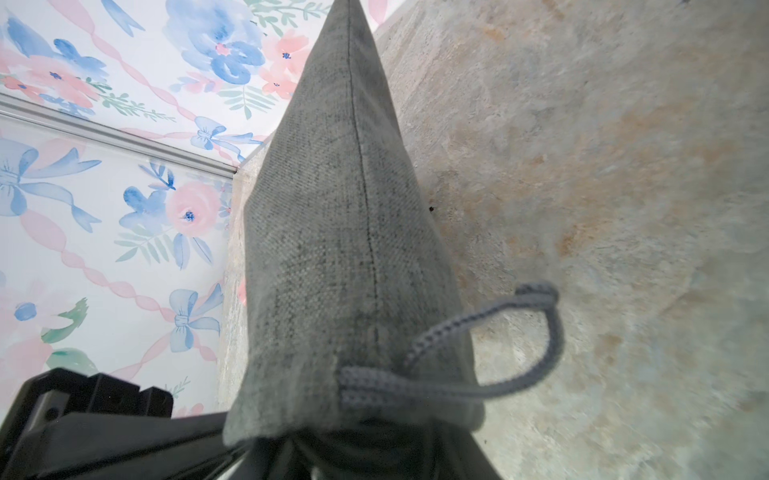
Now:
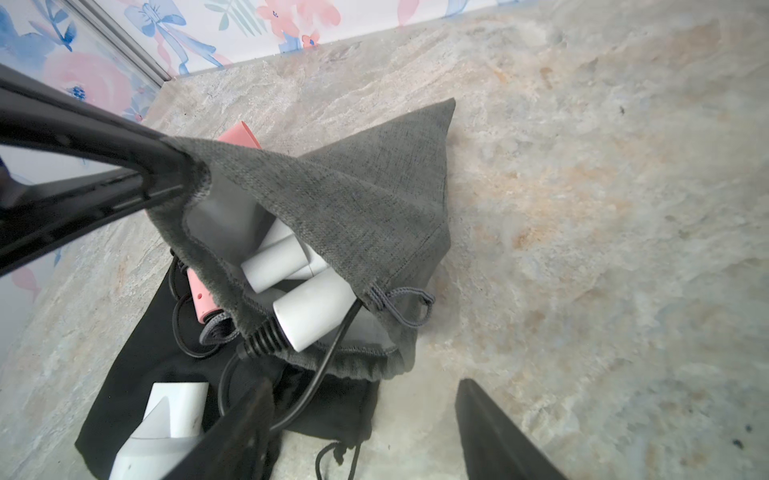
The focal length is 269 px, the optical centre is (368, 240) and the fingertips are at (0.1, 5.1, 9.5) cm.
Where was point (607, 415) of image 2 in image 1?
[751, 474]
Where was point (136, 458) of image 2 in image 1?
out of view
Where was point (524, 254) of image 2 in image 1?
[575, 261]
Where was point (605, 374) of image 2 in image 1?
[734, 416]
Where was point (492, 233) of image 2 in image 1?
[529, 242]
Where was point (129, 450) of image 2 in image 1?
out of view
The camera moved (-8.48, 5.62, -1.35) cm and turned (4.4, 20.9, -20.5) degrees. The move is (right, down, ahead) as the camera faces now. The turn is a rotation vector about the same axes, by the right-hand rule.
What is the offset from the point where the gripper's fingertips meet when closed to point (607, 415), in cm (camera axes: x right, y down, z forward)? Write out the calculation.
Match in image 1: (751, 474)
Lens distortion: small, but non-square pixels can throw off triangulation
Depth by eye ≈ 18.5 cm
Right of the camera ≈ 16.5 cm
Down from the camera ≈ 11.2 cm
From the fingertips = (right, down, depth) − fingertips = (16.5, 11.2, 18.5) − (0.1, 5.1, 9.5) = (16.4, 6.1, 9.0) cm
Between the fingers? no
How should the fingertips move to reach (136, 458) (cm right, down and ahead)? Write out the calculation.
Match in image 1: out of view, so can't triangulate
Depth by eye ≈ 20.8 cm
Right of the camera ≈ -17.9 cm
Down from the camera ≈ 15.8 cm
From the fingertips = (right, down, depth) − fingertips = (-17.9, 15.8, 20.8) − (0.1, 5.1, 9.5) = (-18.0, 10.7, 11.3) cm
Between the fingers? no
